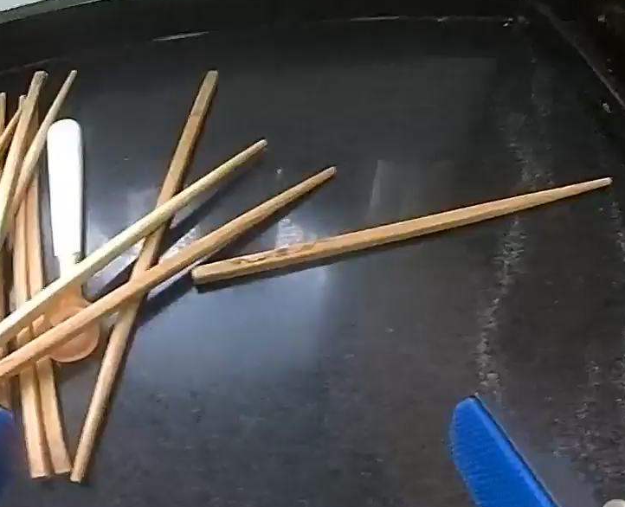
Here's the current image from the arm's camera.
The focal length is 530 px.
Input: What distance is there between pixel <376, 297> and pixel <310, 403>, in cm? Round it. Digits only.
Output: 6
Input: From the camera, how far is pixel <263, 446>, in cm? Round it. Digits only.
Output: 19
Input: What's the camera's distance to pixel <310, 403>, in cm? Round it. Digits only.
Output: 20
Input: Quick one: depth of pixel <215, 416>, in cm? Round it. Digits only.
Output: 20
